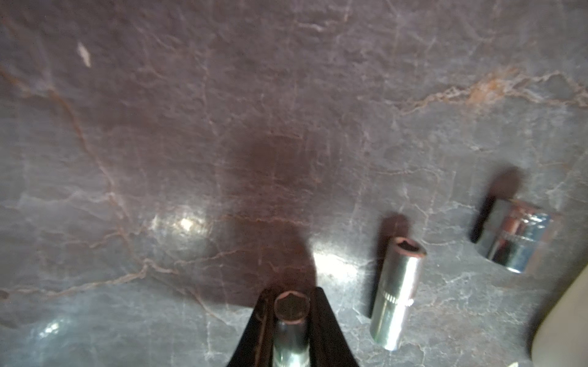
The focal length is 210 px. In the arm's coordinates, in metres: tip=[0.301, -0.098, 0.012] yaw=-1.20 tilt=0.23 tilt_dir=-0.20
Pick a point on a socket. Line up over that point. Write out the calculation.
Socket: at (292, 330)
Spot straight below the gripper: (291, 299)
Offset right in the image ≈ -0.002 m
Offset up in the image ≈ 0.001 m
Image right, in the arm's axes = (cos(yaw), sin(yaw)) = (cos(-1.20), sin(-1.20)) = (0.362, -0.932)
Image up, in the arm's axes = (-sin(yaw), cos(yaw)) = (0.932, 0.362)
Move = offset right × image right + offset up × image up = -0.002 × (0.362, -0.932) + 0.001 × (0.932, 0.362) = (0.000, 0.002) m
New position = tip + move = (0.301, -0.098) + (0.000, 0.002) = (0.301, -0.096) m
Length of the move = √(0.000² + 0.002²) = 0.002 m
Lined up to begin with (within 0.02 m)? 0.002 < 0.02, so yes
